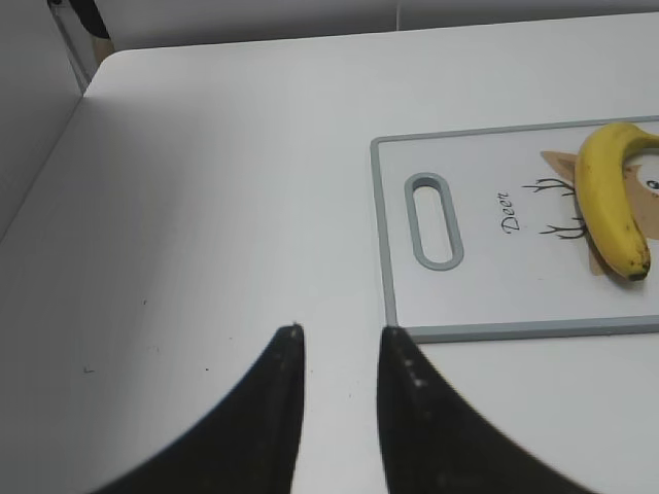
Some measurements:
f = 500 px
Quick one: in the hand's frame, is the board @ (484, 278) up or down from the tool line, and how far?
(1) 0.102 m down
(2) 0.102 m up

1

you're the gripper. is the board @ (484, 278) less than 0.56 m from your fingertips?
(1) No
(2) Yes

2

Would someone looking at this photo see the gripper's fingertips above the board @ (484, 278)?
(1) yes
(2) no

2

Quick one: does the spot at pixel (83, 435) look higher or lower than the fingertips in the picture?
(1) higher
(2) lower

2

